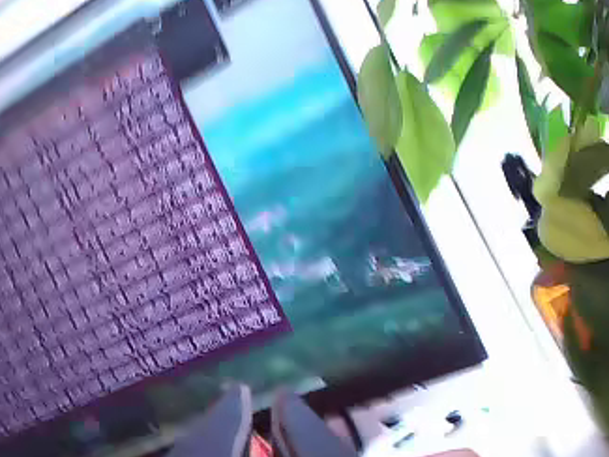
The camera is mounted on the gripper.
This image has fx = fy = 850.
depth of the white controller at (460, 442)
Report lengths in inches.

21.8 in

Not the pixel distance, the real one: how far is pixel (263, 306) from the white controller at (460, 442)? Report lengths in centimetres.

15.8 cm

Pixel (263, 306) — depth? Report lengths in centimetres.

51.5 cm

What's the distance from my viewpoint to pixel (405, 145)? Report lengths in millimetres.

487 mm

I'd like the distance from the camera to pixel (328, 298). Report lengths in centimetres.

49.9 cm

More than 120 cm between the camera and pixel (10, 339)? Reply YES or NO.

NO

